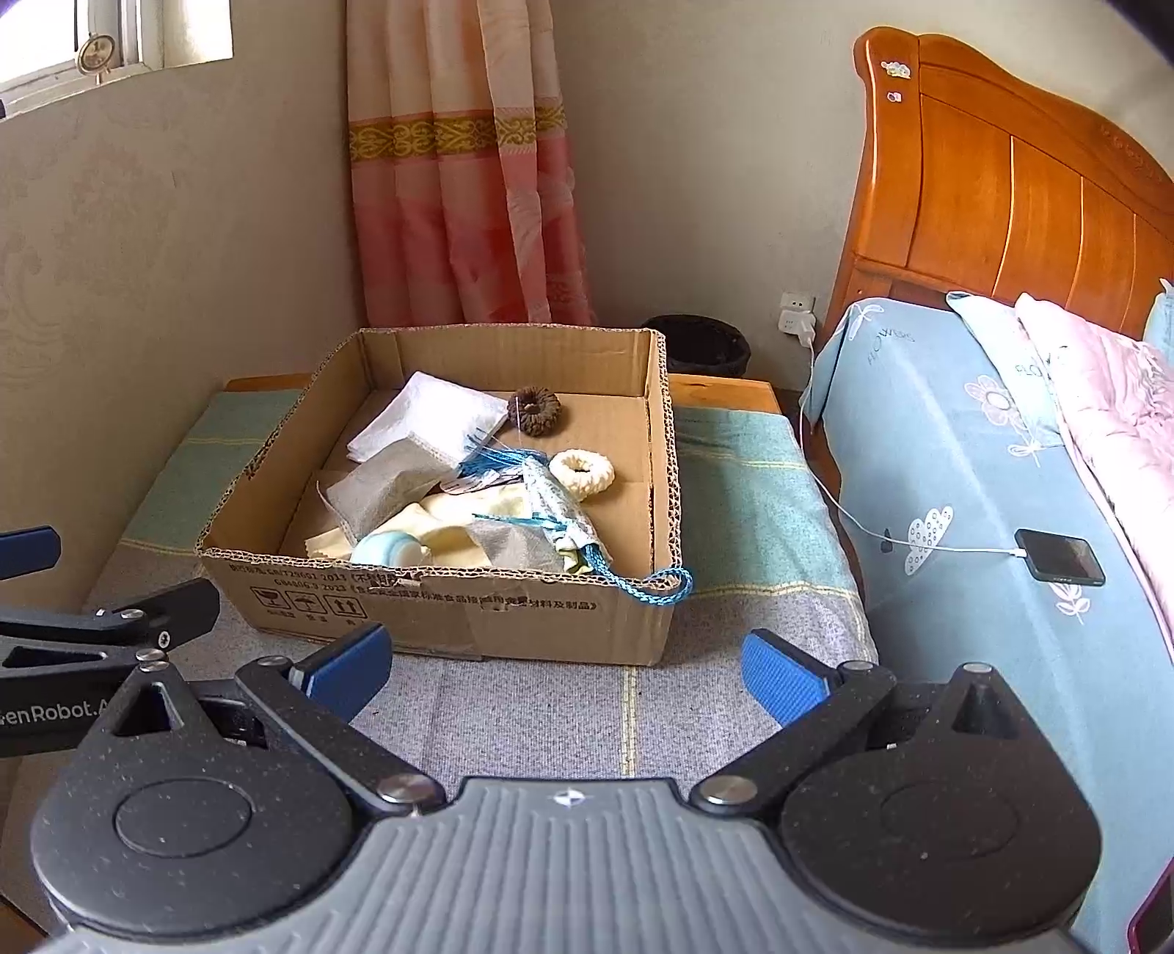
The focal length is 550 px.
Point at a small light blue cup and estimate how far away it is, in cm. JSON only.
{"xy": [386, 549], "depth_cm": 26.5}
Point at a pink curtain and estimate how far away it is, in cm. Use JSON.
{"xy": [463, 184], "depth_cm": 68.9}
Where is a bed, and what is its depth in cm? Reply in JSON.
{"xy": [947, 456], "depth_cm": 62.7}
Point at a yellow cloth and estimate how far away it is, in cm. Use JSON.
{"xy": [448, 529], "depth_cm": 30.6}
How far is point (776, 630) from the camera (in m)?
0.299
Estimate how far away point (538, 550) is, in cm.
28.3
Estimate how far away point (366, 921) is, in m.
0.035
